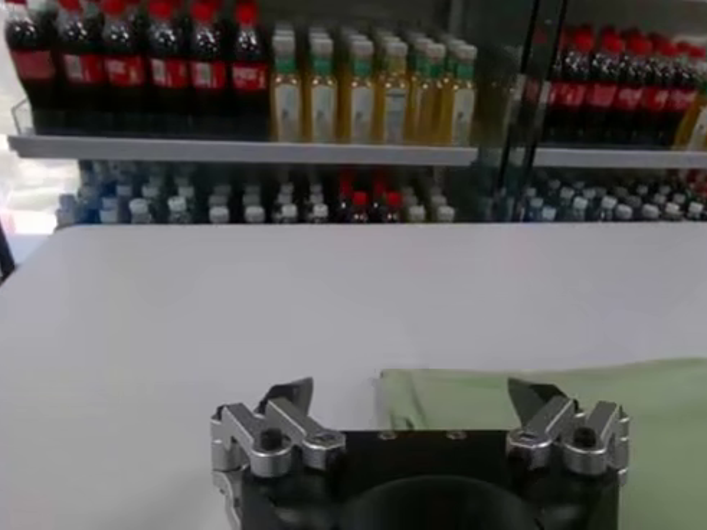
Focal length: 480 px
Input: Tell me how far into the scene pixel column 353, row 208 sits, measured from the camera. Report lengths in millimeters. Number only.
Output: 1043
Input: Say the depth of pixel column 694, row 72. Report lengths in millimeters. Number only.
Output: 1025
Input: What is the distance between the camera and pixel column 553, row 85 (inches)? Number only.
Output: 39
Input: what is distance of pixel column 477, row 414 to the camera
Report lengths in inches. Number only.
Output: 11
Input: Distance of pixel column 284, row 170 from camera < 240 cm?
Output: Yes
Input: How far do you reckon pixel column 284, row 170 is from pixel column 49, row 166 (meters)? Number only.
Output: 0.67
